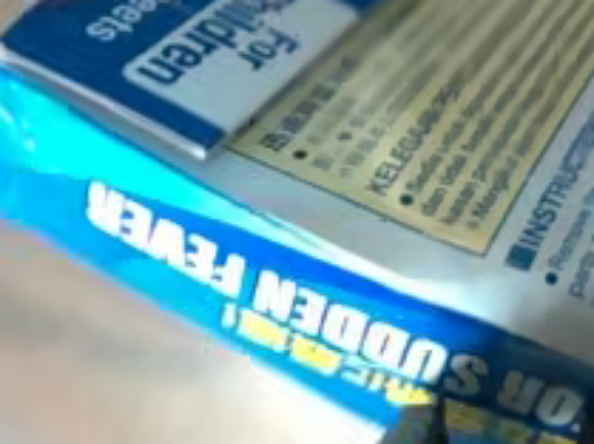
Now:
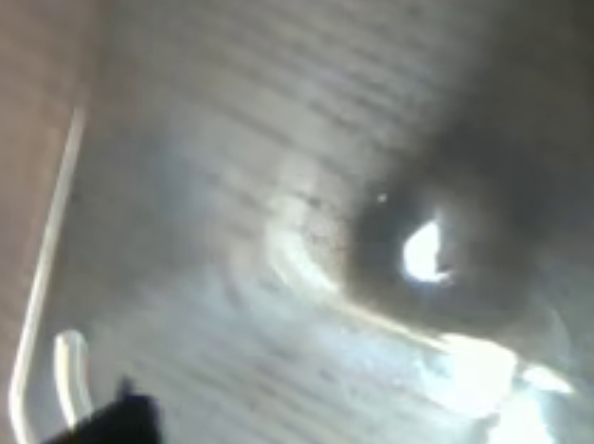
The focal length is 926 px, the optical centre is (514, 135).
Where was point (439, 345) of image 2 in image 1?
hidden
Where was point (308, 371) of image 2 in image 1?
hidden
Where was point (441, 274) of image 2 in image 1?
out of view
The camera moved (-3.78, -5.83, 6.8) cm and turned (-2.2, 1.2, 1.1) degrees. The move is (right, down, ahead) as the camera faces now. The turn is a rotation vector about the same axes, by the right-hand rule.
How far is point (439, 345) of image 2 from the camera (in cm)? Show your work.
In image 1: hidden, so can't triangulate
Depth ≈ 12.2 cm
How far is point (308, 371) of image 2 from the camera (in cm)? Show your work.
In image 1: hidden, so can't triangulate
Depth ≈ 12.7 cm
